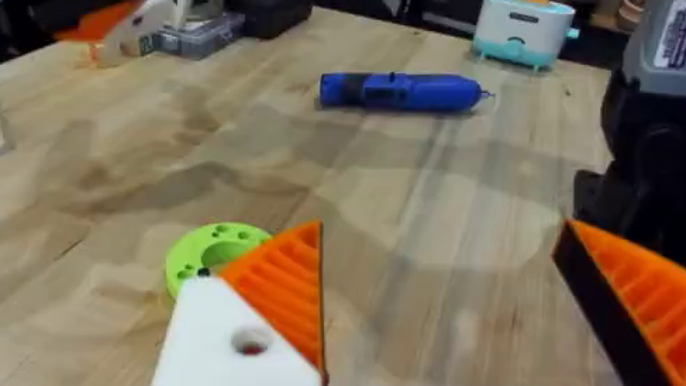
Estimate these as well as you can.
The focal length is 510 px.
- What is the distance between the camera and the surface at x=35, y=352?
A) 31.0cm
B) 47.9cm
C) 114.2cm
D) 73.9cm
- A) 31.0cm
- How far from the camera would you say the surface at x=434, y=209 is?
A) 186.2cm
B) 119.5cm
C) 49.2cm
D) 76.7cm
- C) 49.2cm
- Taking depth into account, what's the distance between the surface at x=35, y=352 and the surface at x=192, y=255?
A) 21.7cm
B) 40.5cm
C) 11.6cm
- C) 11.6cm
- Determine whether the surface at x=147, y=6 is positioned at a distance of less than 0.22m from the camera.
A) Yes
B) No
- B) No
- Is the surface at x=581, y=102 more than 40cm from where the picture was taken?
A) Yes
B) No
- A) Yes
